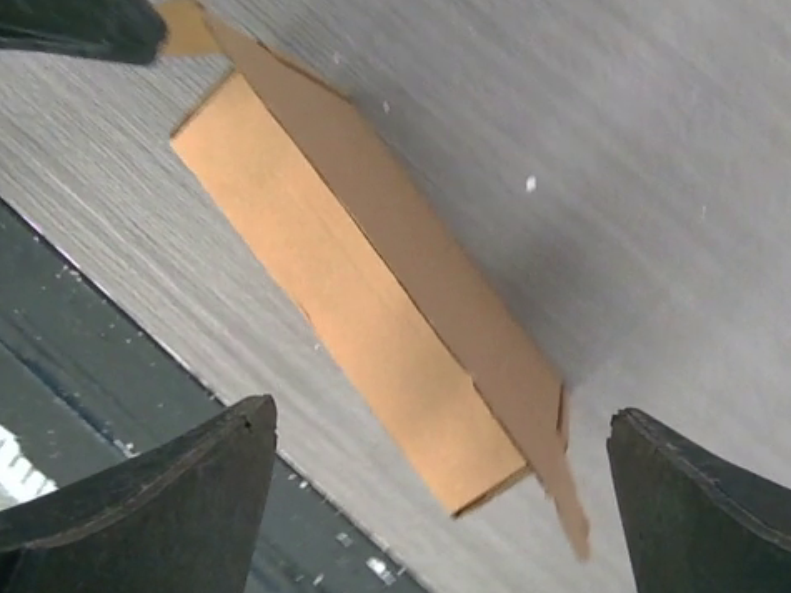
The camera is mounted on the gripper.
The side-to-side move that centers the gripper on the box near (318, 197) is 44 millimeters to the left.
The forward offset of the box from the gripper's fingertips along the gripper's pointing direction is 100 millimeters.
